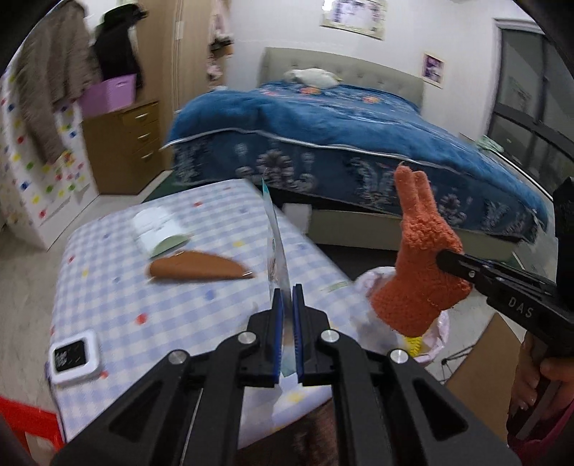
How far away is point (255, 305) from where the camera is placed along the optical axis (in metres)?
0.26

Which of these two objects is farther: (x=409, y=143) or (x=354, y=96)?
(x=354, y=96)

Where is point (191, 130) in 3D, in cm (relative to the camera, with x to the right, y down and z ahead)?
(-23.8, -28.1, 46.8)

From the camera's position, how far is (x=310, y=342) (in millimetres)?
73

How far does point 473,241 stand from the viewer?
0.74 m

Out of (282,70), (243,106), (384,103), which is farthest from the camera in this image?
(282,70)

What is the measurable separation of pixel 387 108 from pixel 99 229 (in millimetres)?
2150

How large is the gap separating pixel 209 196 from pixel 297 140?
0.26 metres

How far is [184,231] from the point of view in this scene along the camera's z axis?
1.112 feet

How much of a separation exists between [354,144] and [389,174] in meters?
0.14

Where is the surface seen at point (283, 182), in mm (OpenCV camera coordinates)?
(-9, -170, 614)

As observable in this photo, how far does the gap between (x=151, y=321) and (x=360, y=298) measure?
0.903ft

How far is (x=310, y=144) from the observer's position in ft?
1.68

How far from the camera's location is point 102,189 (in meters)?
1.16

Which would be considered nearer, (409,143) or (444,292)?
(444,292)

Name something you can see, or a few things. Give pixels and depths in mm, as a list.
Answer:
- bench [108,287]: 241 mm

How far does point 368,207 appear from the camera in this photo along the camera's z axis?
65.3 centimetres

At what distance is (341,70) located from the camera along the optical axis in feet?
5.83
